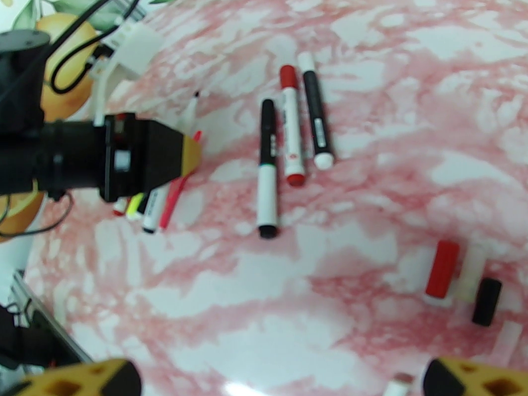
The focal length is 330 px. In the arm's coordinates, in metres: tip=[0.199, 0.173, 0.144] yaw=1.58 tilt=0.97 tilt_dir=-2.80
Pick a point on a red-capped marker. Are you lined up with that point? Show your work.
Red-capped marker: pixel (294, 161)
Going straight down, the gripper lands at: (376, 368)
Error right in the image ≈ -0.049 m
Error up in the image ≈ 0.169 m
Image right, in the arm's axes = (cos(yaw), sin(yaw)) = (cos(1.58), sin(1.58)) = (-0.009, 1.000)
Image up, in the arm's axes = (-sin(yaw), cos(yaw)) = (-1.000, -0.009)
Move = error right × image right + error up × image up = -0.049 × (-0.009, 1.000) + 0.169 × (-1.000, -0.009) = (-0.169, -0.051) m
Goal = tip + move = (0.199, 0.173) + (-0.169, -0.051) = (0.030, 0.122) m
Distance to move = √((-0.169)² + (-0.051)²) = 0.177 m
Lined up (within 0.02 m)? 0.177 ≥ 0.02, so no
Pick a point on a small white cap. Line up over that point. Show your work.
Small white cap: pixel (323, 161)
Going straight down, the gripper lands at: (376, 368)
Error right in the image ≈ -0.025 m
Error up in the image ≈ 0.164 m
Image right, in the arm's axes = (cos(yaw), sin(yaw)) = (cos(1.58), sin(1.58)) = (-0.009, 1.000)
Image up, in the arm's axes = (-sin(yaw), cos(yaw)) = (-1.000, -0.009)
Move = error right × image right + error up × image up = -0.025 × (-0.009, 1.000) + 0.164 × (-1.000, -0.009) = (-0.164, -0.026) m
Goal = tip + move = (0.199, 0.173) + (-0.164, -0.026) = (0.035, 0.147) m
Distance to move = √((-0.164)² + (-0.026)²) = 0.166 m
Already lined up (within 0.02 m)? 0.166 ≥ 0.02, so no
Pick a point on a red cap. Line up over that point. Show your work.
Red cap: pixel (287, 72)
Going straight down, the gripper lands at: (376, 368)
Error right in the image ≈ -0.051 m
Error up in the image ≈ 0.281 m
Image right, in the arm's axes = (cos(yaw), sin(yaw)) = (cos(1.58), sin(1.58)) = (-0.009, 1.000)
Image up, in the arm's axes = (-sin(yaw), cos(yaw)) = (-1.000, -0.009)
Move = error right × image right + error up × image up = -0.051 × (-0.009, 1.000) + 0.281 × (-1.000, -0.009) = (-0.281, -0.054) m
Goal = tip + move = (0.199, 0.173) + (-0.281, -0.054) = (-0.082, 0.119) m
Distance to move = √((-0.281)² + (-0.054)²) = 0.286 m
Already lined up (within 0.02 m)? 0.286 ≥ 0.02, so no
